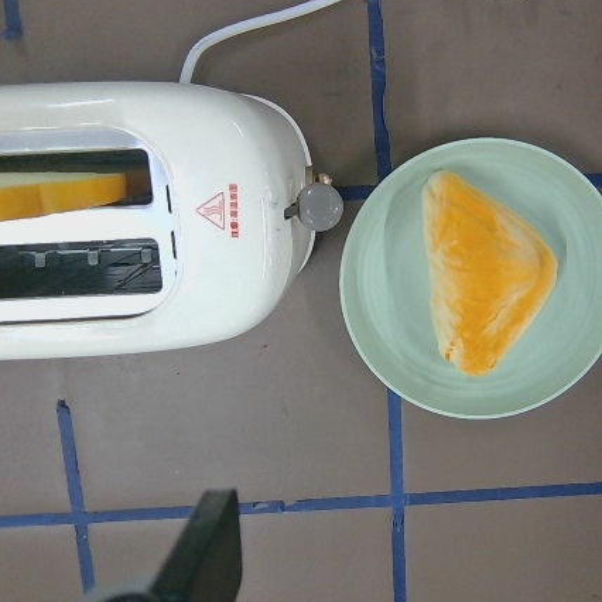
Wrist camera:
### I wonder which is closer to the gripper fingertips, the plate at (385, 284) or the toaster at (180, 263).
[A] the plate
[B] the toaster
B

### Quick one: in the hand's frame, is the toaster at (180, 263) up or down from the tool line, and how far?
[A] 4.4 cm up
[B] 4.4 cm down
A

